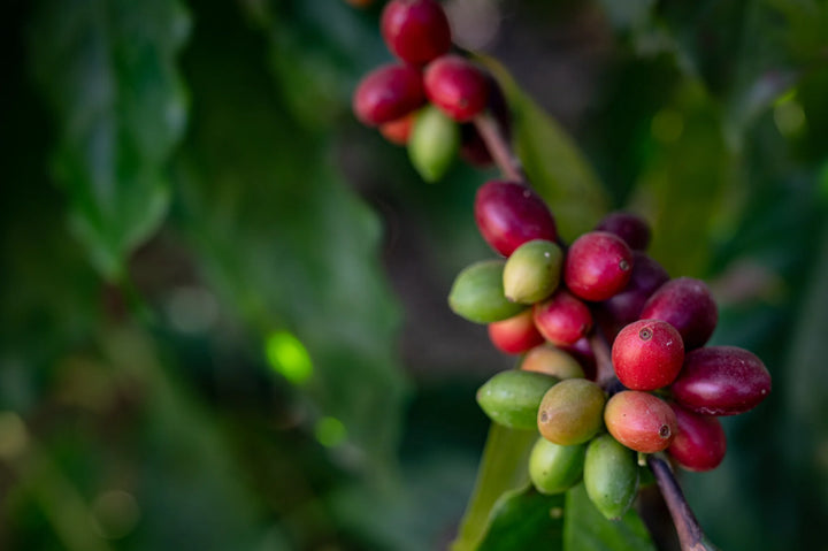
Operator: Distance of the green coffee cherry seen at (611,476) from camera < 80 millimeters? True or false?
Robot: false
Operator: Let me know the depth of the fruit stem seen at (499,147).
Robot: 197 millimeters
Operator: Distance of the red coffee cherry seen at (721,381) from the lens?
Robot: 161 millimeters
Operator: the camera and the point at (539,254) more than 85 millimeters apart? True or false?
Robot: true
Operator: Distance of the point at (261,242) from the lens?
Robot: 281 millimeters
